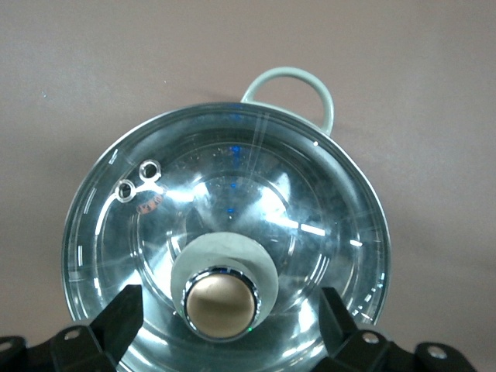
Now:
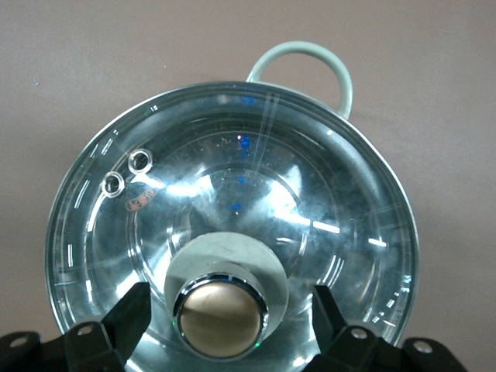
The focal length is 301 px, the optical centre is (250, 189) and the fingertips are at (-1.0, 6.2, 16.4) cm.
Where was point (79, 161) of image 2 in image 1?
[94, 170]
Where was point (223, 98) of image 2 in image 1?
[221, 115]
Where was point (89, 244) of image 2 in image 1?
[99, 245]
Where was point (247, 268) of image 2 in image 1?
[243, 263]
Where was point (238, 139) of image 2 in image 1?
[233, 149]
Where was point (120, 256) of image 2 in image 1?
[124, 257]
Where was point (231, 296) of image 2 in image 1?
[230, 285]
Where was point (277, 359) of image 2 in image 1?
[268, 350]
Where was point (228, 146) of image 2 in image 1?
[223, 155]
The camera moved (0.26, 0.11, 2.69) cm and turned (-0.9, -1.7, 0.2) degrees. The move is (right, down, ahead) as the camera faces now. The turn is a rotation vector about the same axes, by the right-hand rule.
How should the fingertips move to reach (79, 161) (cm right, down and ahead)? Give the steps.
Same point in image 1: (94, 170)
Lens distortion: small
With the camera's turn undone = (94, 170) rotated by (0.9, 1.7, -0.2) degrees = (105, 166)
Parallax in x = 105 - 79 = 26 px
Pixels from centre = 105 - 250 = -145 px
Depth = (focal length * move right - pixels from centre * move ahead) / parallax = (301 * 0.26 - (-145) * 2.69) / 26 = (78.26 - (-390.05)) / 26 = 468.31 / 26 = 18.0 cm
Right of the camera = (x - centre x) * depth / focal length = (79 - 250) * 18.0 / 301 = -10.2 cm
Down from the camera = (y - centre y) * depth / focal length = (161 - 189) * 18.0 / 301 = -1.7 cm
From the fingertips = (right, down, depth) - fingertips = (-10.2, -1.7, 18.0) - (-1.0, 6.2, 16.4) = (-9.2, -7.9, 1.6) cm
If I closed now, would that point be between the fingertips? no
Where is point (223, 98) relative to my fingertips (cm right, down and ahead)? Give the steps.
Same point in image 1: (221, 115)
Lens distortion: small, but there's too little parallax to triangulate reliably
Depth ≈ 18.6 cm
Right of the camera = (x - centre x) * depth / focal length = (223 - 250) * 18.6 / 301 = -1.7 cm
Down from the camera = (y - centre y) * depth / focal length = (98 - 189) * 18.6 / 301 = -5.6 cm
From the fingertips = (right, down, depth) - fingertips = (-1.7, -5.6, 18.6) - (-1.0, 6.2, 16.4) = (-0.7, -11.8, 2.2) cm
If I closed now, would that point be between the fingertips? no
